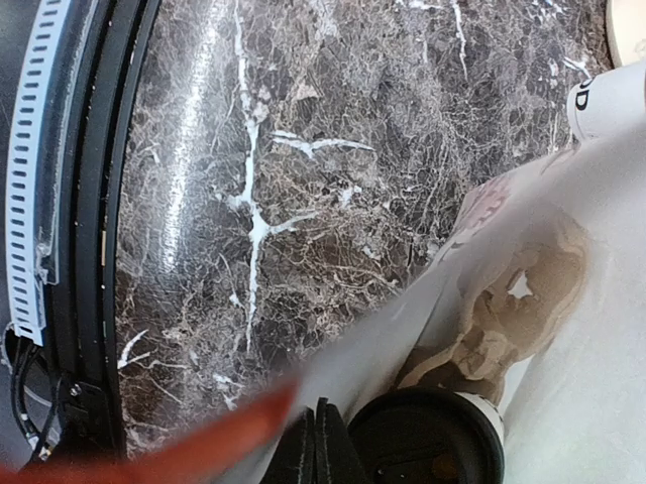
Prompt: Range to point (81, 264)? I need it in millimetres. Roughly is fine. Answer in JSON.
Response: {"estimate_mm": 244}

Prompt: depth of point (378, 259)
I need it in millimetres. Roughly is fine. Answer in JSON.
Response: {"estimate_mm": 257}

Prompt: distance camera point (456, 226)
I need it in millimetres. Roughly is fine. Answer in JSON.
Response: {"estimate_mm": 249}

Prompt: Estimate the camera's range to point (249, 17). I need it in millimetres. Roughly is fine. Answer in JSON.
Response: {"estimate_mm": 211}

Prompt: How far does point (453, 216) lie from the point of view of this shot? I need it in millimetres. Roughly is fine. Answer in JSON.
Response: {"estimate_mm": 253}

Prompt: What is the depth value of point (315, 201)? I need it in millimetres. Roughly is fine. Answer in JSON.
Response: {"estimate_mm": 245}

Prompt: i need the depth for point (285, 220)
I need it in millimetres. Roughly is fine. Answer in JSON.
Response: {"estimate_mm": 246}

